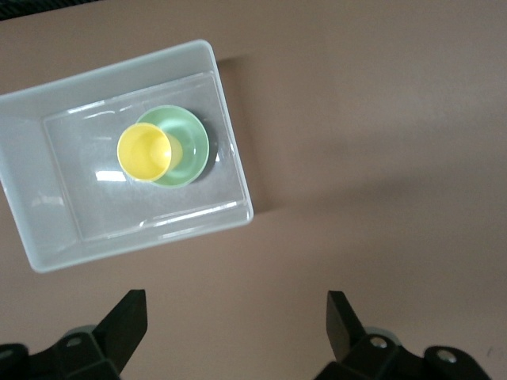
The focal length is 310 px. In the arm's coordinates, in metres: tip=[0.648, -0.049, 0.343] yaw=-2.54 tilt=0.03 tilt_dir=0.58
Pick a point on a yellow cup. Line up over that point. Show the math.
Yellow cup: pixel (148, 152)
Spot straight below the gripper: (255, 212)
Gap right in the picture ≈ -0.159 m
Gap up in the picture ≈ 0.101 m
Picture right, in the arm's axes = (cos(yaw), sin(yaw)) = (cos(-2.54), sin(-2.54)) = (-0.824, -0.566)
Picture up, in the arm's axes = (-sin(yaw), cos(yaw)) = (0.566, -0.824)
Move = gap right × picture right + gap up × picture up = -0.159 × (-0.824, -0.566) + 0.101 × (0.566, -0.824) = (0.188, 0.007) m
New position = tip + move = (0.648, -0.049) + (0.188, 0.007) = (0.836, -0.042) m
Length of the move = √(0.188² + 0.007²) = 0.188 m
Lined up to begin with (within 0.02 m)? 0.188 ≥ 0.02, so no
